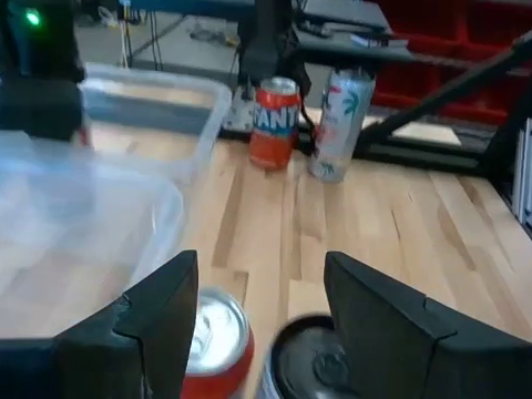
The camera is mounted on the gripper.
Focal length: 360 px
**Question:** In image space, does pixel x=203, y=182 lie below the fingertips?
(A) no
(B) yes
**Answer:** (A) no

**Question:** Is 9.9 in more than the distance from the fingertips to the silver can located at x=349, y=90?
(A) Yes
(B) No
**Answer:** (B) No

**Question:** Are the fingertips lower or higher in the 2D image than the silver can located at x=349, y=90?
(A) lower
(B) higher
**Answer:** (A) lower

